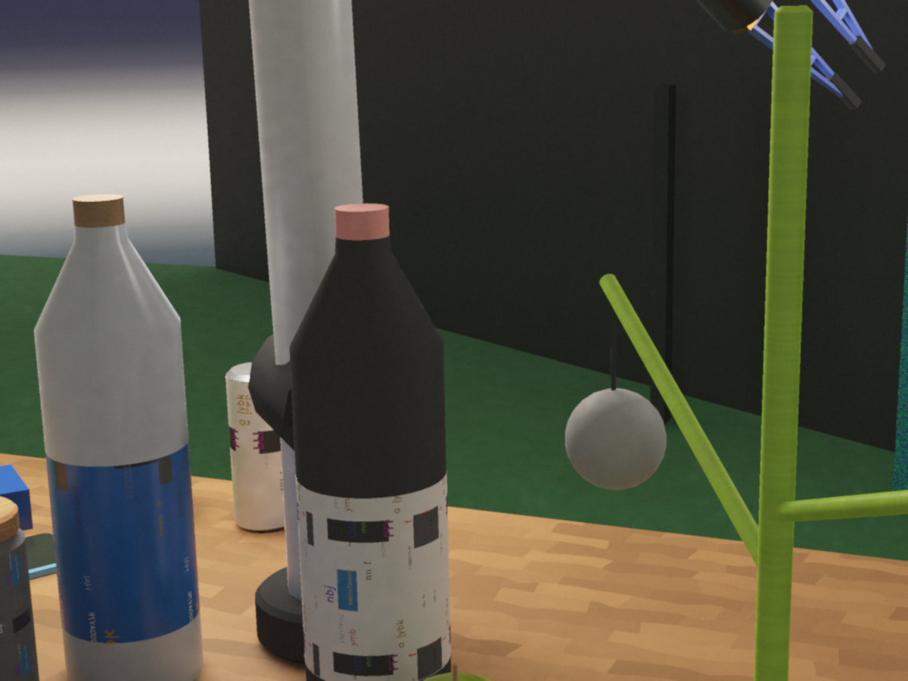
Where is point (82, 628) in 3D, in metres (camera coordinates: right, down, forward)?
(-0.231, 0.179, 0.882)

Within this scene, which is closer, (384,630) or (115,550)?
(384,630)

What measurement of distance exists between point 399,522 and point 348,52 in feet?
0.958

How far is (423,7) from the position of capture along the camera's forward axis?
15.282 ft

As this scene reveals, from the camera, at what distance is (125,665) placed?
882 millimetres

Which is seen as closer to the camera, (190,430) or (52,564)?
(52,564)

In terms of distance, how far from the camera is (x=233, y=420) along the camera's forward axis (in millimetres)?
1147

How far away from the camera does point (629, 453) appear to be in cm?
65.5

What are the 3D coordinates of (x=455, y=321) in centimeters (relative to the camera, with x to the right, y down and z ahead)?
(0.4, -6.5, 479.9)

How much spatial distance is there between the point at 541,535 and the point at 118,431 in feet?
1.367

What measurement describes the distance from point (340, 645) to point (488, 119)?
3783 millimetres

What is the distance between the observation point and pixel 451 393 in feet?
13.366

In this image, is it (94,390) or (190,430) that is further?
(190,430)

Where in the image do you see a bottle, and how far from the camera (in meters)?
[118, 460], 0.852 meters

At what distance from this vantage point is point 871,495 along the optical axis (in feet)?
1.498

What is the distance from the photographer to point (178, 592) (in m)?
0.892

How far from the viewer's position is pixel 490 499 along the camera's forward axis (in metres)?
3.214

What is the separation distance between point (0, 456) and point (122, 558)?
0.566 m
